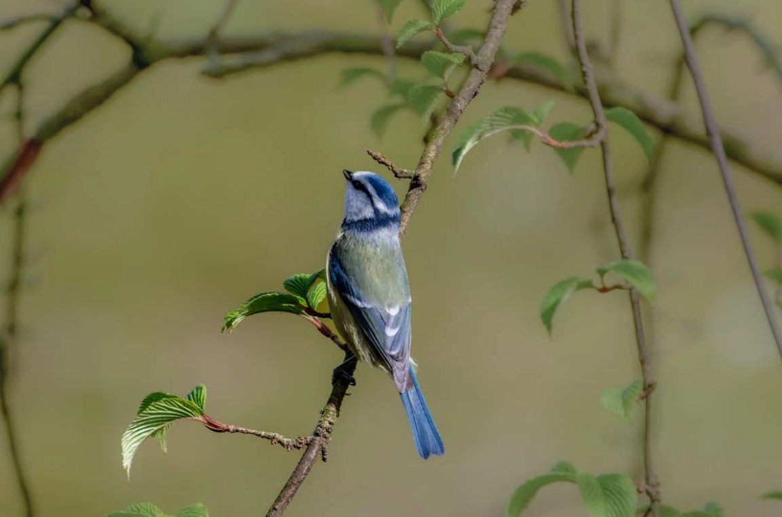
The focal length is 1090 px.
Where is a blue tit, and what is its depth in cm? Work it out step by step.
Pixel: (378, 295)
Endpoints: (347, 170), (422, 456)
Size in pixels = sqrt((422 - 347)^2 + (456 - 170)^2) = 296 px
True size: about 12.4 cm
Distance from the camera = focal length * true size / size in pixels = 1090 * 12.4 / 296 = 45.7 cm
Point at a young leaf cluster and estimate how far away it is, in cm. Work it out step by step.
Pixel: (553, 134)
Endpoints: (462, 133), (642, 125)
Size in pixels = sqrt((642 - 462)^2 + (133 - 125)^2) = 180 px
True size: about 7.2 cm
Distance from the camera = focal length * true size / size in pixels = 1090 * 7.2 / 180 = 43.6 cm
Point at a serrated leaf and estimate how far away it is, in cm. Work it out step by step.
Pixel: (492, 128)
Endpoints: (454, 150), (528, 113)
Size in pixels = sqrt((528 - 454)^2 + (150 - 113)^2) = 83 px
True size: about 3.2 cm
Distance from the camera = focal length * true size / size in pixels = 1090 * 3.2 / 83 = 42.0 cm
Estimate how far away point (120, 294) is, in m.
0.606
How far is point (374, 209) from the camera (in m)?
0.463
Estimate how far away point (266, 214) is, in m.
0.608
